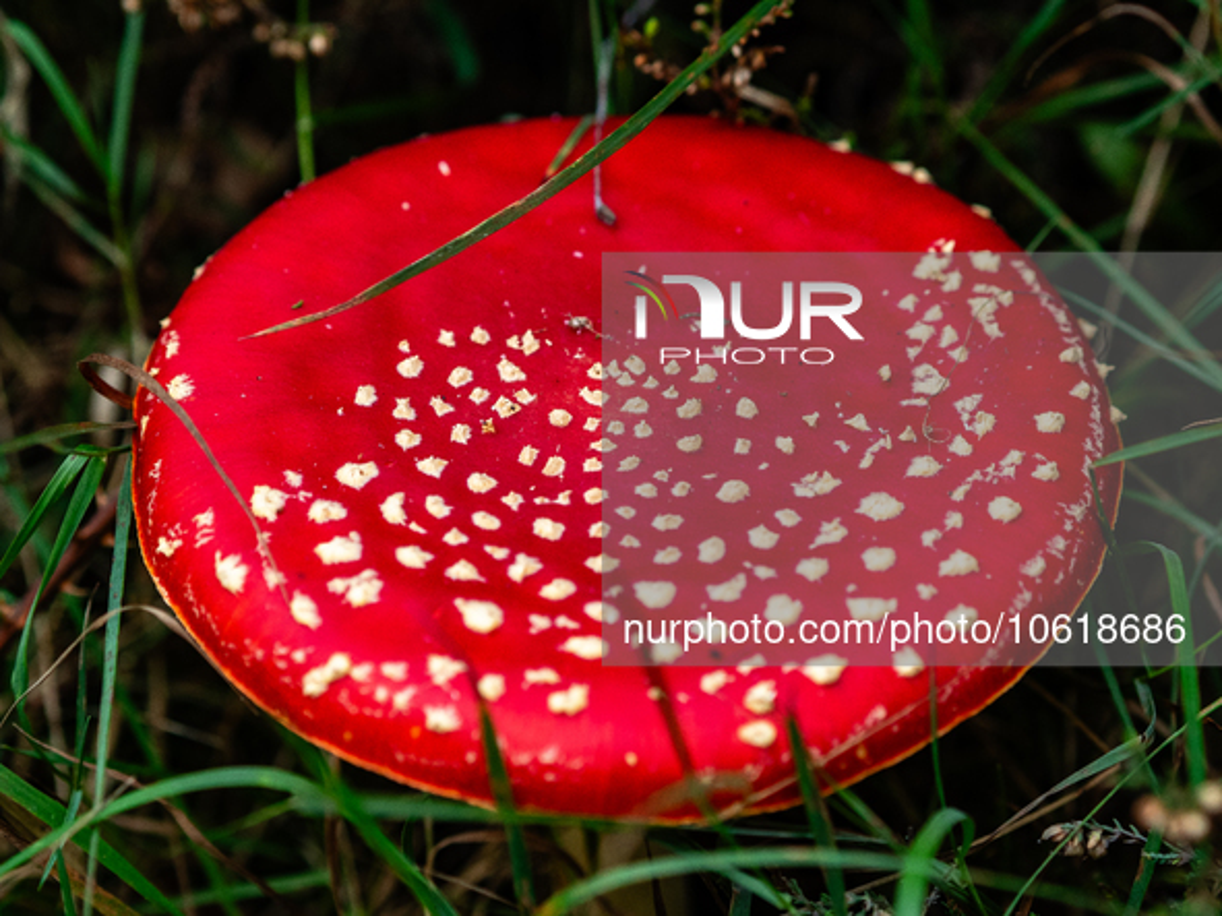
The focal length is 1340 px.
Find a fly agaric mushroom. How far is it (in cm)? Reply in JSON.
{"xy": [515, 466], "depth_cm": 20.8}
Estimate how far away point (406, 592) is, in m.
0.187
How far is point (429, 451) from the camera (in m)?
0.207
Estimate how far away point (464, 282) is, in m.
0.229
